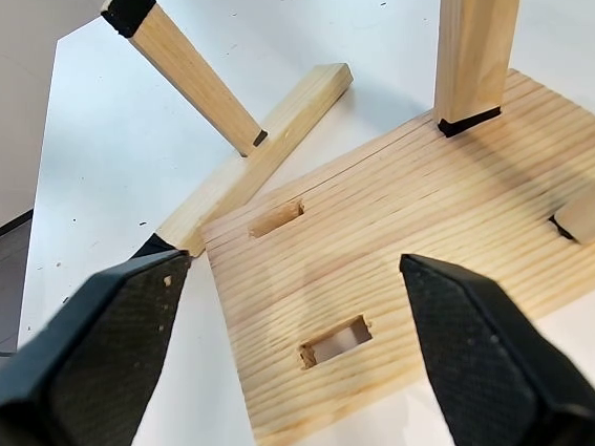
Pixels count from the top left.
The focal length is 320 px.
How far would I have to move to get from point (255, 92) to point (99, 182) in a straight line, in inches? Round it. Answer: approx 7 in
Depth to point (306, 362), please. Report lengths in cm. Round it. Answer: 15 cm, roughly.
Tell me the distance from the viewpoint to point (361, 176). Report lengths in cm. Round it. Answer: 20 cm.
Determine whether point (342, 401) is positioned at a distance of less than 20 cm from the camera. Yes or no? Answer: Yes.
